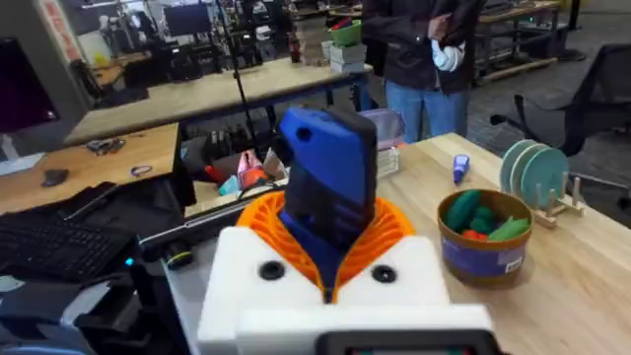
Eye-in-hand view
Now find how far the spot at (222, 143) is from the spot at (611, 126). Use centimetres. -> roughly 230.5 cm
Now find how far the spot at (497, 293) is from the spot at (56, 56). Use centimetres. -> roughly 332.3 cm
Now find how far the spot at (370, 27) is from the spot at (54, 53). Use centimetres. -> roughly 249.8 cm
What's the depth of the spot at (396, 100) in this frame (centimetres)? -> roughly 174.3 cm
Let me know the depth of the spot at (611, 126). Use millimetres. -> roughly 1606 mm
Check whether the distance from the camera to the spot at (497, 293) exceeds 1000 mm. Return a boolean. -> false
